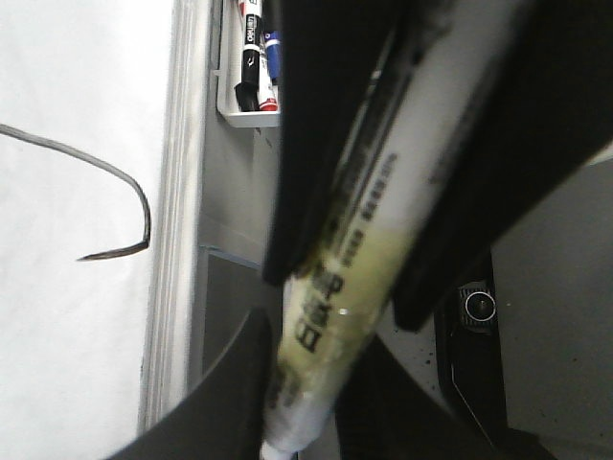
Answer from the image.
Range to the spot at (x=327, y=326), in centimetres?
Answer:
8.8 centimetres
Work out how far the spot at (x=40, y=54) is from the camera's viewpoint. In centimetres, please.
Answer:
20.3 centimetres
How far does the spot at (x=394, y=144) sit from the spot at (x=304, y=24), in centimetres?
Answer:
2.0 centimetres
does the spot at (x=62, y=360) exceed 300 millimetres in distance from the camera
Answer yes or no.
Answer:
no
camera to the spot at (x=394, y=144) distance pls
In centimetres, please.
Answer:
6.6 centimetres
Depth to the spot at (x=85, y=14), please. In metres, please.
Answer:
0.217 metres
